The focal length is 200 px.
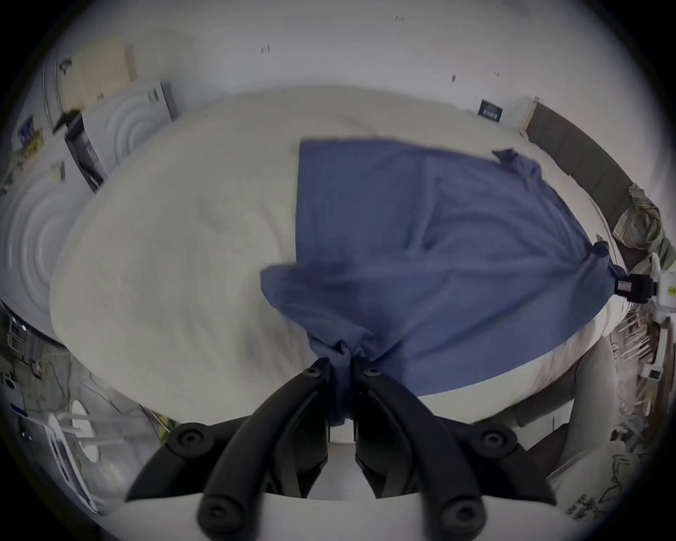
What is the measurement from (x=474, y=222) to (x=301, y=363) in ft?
0.767

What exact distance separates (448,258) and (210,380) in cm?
22.9

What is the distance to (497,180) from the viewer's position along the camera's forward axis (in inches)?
9.97

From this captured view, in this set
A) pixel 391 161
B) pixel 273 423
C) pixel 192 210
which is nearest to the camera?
pixel 273 423

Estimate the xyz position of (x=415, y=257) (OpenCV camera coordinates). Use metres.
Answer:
(0.068, -0.011, 0.169)

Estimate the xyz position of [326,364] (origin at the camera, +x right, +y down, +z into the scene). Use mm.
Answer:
(-6, 49, 97)

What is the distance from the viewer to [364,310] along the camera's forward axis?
0.476 ft

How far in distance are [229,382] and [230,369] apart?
0.034 feet

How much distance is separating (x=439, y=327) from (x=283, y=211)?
0.185 metres

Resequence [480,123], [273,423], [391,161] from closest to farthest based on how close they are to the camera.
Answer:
[273,423]
[391,161]
[480,123]

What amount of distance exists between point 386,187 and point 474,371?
0.212 meters

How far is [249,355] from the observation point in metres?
0.131

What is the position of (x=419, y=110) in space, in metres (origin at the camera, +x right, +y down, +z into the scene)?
(0.264, -0.526, 0.484)

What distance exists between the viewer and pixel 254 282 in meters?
0.160

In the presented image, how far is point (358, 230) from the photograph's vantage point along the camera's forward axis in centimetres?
18.7

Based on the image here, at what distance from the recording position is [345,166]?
23.8 cm

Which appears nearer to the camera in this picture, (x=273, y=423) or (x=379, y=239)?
(x=273, y=423)

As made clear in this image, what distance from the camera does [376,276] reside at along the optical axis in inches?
6.26

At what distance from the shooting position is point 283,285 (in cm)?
15.4

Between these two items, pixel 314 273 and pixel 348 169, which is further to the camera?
pixel 348 169

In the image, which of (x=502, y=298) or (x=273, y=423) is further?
(x=502, y=298)

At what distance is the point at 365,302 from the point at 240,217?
0.160m

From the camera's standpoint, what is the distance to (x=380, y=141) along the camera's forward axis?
27.9 cm
